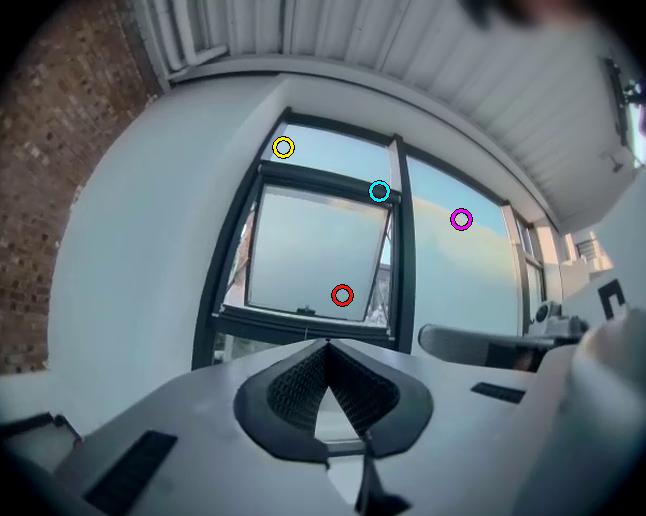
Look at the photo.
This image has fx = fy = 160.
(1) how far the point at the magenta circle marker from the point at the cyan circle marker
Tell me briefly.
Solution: Straight line: 810 mm.
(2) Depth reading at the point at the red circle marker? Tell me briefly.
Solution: Looks like 1034 mm.
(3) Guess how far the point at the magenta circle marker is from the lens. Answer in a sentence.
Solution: The depth is 1059 mm.
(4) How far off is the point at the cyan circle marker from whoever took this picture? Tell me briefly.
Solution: Roughly 875 mm from the viewpoint.
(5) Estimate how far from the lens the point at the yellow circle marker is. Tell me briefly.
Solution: About 991 mm.
